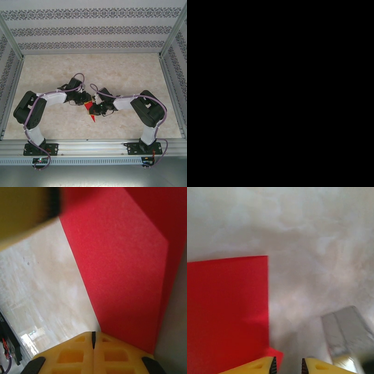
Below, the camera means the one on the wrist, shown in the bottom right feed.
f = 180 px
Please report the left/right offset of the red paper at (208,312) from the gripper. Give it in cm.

left 4.2 cm

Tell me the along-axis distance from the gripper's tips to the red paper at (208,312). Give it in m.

0.012 m

